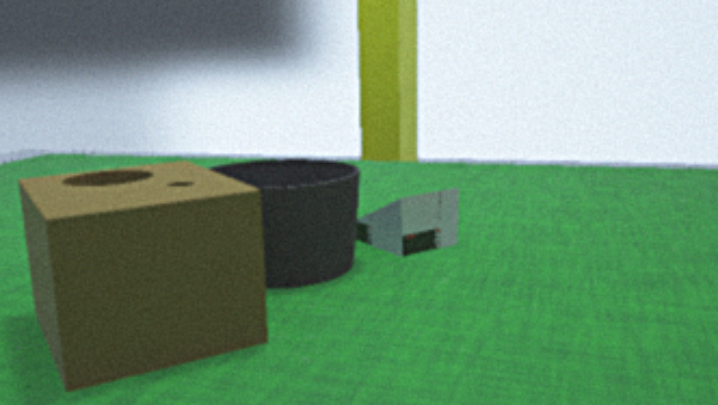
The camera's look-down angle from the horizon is 13 degrees.
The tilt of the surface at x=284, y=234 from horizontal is 85 degrees.
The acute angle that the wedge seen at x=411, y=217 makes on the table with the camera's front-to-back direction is 35 degrees.
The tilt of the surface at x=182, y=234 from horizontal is 90 degrees.
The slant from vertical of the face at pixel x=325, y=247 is 6 degrees.
